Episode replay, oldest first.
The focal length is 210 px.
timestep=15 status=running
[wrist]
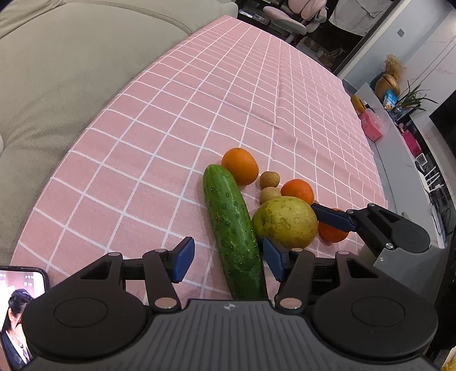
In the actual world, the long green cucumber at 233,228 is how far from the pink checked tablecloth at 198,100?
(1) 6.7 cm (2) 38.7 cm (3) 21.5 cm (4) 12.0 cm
(3)
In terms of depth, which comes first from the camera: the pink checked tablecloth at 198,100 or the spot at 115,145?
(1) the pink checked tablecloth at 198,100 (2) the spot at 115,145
(2)
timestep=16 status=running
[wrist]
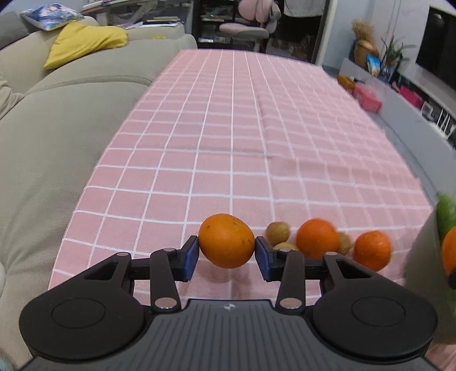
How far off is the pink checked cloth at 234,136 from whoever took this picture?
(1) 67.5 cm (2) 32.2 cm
(2)
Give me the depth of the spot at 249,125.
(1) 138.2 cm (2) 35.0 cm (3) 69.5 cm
(2)
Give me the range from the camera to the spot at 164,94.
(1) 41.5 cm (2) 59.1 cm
(1)
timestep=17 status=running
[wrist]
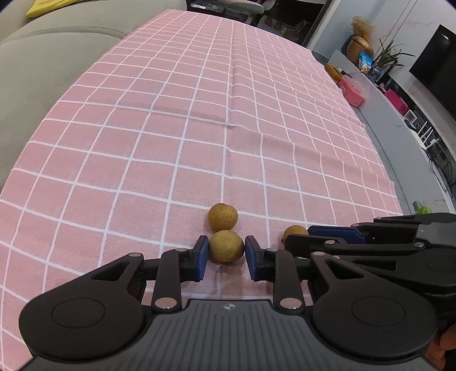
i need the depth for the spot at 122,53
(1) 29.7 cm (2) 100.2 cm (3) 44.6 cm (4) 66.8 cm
(1)
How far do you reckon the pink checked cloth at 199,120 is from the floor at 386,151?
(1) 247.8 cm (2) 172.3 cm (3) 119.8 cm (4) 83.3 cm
(2)
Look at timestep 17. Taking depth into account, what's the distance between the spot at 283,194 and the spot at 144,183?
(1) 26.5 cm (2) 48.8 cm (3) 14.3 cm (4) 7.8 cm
(3)
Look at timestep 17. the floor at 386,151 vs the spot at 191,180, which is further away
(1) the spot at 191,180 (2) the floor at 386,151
(2)
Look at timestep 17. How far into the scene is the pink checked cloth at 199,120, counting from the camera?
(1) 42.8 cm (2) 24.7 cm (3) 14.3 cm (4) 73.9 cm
(2)
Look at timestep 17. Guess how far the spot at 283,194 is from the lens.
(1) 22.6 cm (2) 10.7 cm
(1)
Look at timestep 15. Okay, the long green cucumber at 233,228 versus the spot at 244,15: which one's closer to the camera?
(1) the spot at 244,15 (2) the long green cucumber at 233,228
(2)
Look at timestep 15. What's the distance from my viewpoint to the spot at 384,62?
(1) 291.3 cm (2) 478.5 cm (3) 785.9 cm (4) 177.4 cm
(4)
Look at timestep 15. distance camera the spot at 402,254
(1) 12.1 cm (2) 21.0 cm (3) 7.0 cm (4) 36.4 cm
(1)
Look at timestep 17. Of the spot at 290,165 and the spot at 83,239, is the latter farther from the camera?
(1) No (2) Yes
(1)
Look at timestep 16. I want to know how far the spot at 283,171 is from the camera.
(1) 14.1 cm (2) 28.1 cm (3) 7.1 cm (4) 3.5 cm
(2)
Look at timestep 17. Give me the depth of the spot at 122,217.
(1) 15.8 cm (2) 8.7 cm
(1)
